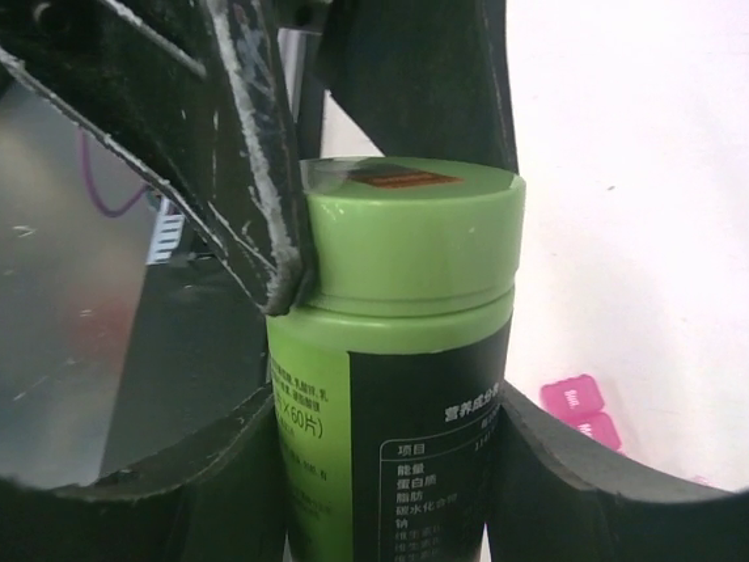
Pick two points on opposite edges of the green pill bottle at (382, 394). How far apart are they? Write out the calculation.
Actual size ≈ 4.5 cm
Opposite edges: (273, 381), (496, 409)
Size in the image = √((496 - 273)² + (409 - 381)²) = 225 px
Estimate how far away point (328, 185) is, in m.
0.085
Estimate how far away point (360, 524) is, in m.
0.102
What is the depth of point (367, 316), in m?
0.082
